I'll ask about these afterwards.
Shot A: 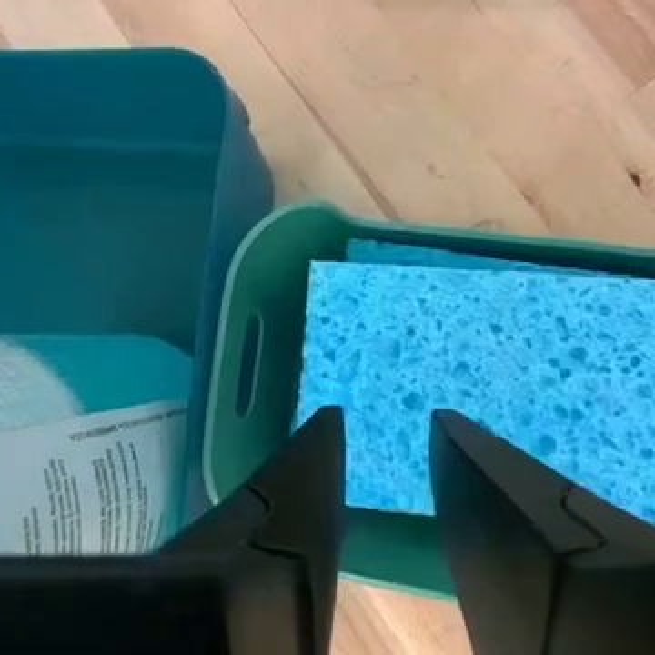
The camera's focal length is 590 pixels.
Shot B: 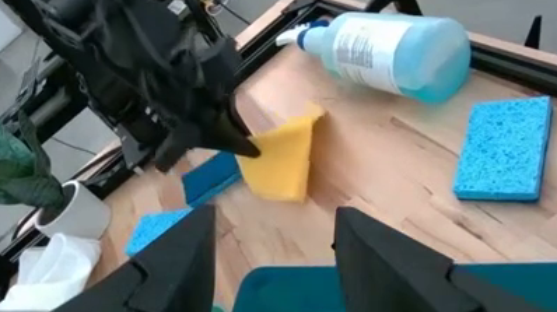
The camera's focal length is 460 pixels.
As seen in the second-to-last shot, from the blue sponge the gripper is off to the left.
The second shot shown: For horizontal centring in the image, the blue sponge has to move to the left.
